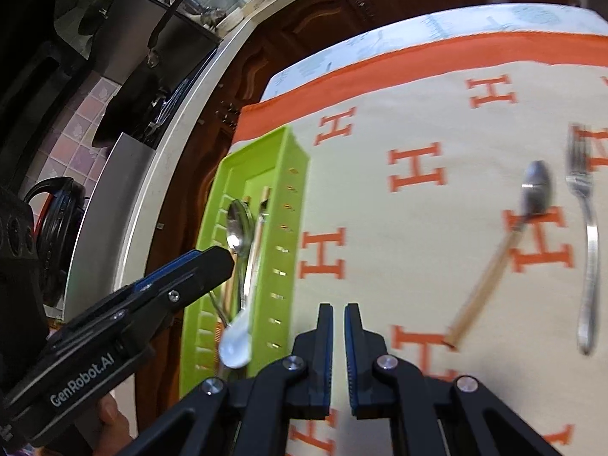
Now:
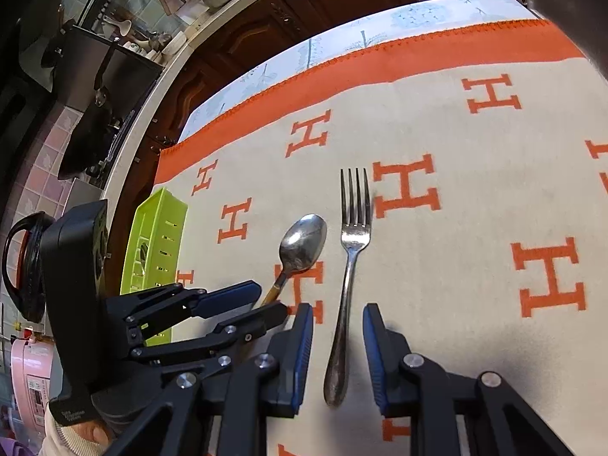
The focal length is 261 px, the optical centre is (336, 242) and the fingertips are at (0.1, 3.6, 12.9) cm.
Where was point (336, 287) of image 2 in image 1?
[579, 231]
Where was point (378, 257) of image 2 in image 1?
[603, 204]
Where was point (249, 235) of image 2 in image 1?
[451, 180]
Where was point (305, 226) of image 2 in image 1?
[540, 171]
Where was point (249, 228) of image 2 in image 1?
[449, 172]
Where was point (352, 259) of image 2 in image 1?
[590, 205]
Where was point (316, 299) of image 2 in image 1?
[562, 242]
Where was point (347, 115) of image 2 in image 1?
[525, 82]
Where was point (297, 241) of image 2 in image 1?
[538, 185]
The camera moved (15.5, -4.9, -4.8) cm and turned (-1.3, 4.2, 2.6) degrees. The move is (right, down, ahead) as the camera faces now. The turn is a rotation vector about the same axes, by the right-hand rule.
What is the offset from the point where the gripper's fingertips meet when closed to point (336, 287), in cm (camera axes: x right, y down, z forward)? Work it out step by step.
Match in image 1: (579, 231)
Lens distortion: too large to triangulate
Estimated depth ≈ 17.8 cm
Right of the camera = (x − centre x) × depth / focal length = (336 − 336) × 17.8 / 261 = 0.0 cm
Down from the camera = (y − centre y) × depth / focal length = (287 − 242) × 17.8 / 261 = 3.1 cm
Offset = (right, down, depth) − fingertips = (0.0, 3.1, 17.8) − (0.1, 3.6, 12.9) = (-0.1, -0.5, 4.9) cm
If I closed now, would that point be between the fingertips? no
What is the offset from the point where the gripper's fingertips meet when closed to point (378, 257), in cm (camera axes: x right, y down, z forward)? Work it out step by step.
Match in image 1: (603, 204)
Lens distortion: too large to triangulate
Estimated depth ≈ 17.0 cm
Right of the camera = (x − centre x) × depth / focal length = (378 − 336) × 17.0 / 261 = 2.7 cm
Down from the camera = (y − centre y) × depth / focal length = (257 − 242) × 17.0 / 261 = 1.0 cm
Offset = (right, down, depth) − fingertips = (2.7, 1.0, 17.0) − (0.1, 3.6, 12.9) = (2.6, -2.6, 4.1) cm
If I closed now, would that point be between the fingertips? no
